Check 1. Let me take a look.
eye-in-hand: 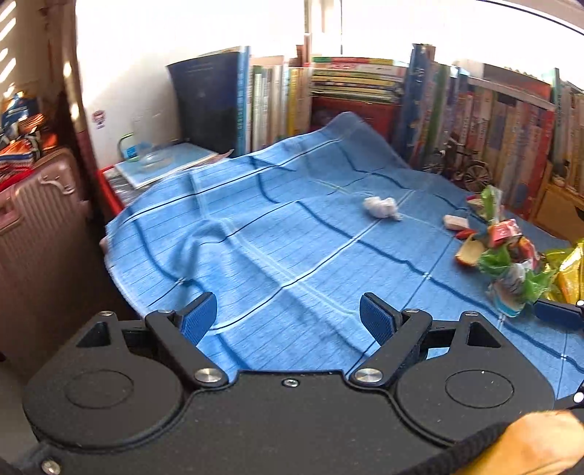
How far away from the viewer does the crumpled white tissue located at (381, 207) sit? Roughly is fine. 38 cm
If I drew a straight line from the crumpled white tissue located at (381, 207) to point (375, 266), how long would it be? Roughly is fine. 11 cm
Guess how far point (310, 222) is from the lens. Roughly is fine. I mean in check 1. 38 cm
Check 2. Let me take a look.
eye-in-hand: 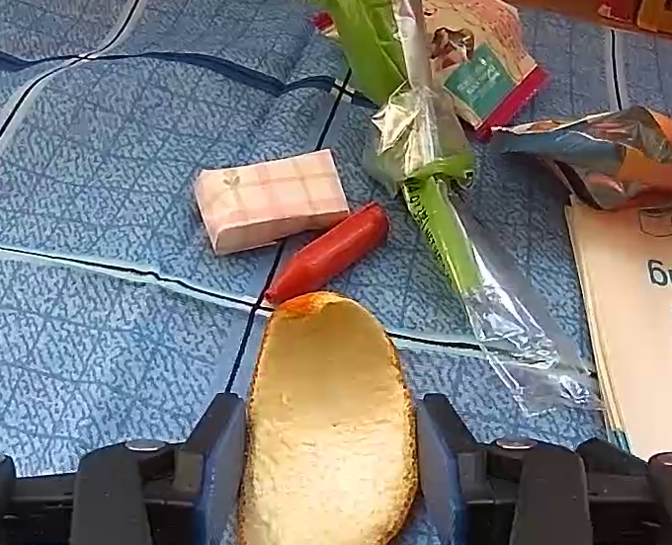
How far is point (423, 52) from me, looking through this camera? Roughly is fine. 22 cm
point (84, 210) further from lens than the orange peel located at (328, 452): yes
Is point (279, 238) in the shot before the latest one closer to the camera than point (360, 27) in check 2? no
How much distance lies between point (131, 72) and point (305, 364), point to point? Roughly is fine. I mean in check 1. 63 cm
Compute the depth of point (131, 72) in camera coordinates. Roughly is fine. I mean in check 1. 44 cm
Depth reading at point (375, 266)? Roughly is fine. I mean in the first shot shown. 31 cm
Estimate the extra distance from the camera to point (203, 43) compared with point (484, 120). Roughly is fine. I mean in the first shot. 10 cm
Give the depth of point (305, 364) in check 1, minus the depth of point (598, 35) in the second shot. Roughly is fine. -10 cm
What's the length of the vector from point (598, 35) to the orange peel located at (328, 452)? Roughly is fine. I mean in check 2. 25 cm
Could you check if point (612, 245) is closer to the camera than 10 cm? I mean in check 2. no
